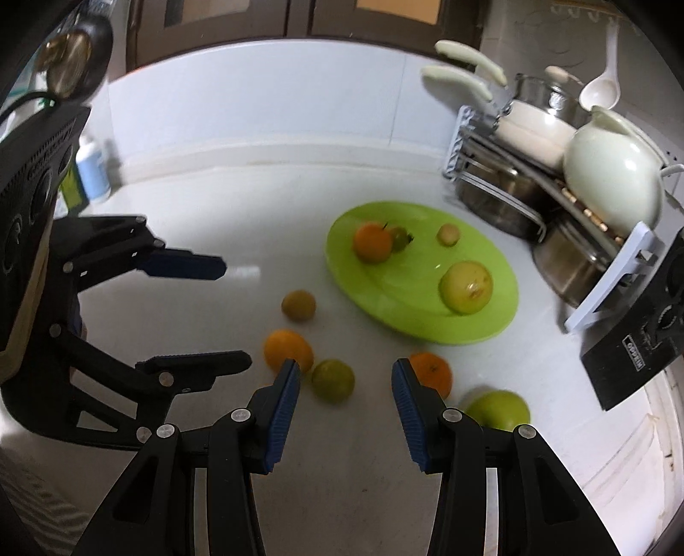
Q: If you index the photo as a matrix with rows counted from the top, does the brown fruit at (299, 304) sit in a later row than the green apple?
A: no
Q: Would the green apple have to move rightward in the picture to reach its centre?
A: no
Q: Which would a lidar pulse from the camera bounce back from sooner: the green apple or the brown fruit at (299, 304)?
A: the green apple
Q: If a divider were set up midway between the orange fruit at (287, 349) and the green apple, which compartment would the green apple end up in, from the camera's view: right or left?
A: right
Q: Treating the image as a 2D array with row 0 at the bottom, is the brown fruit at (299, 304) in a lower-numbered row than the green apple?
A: no
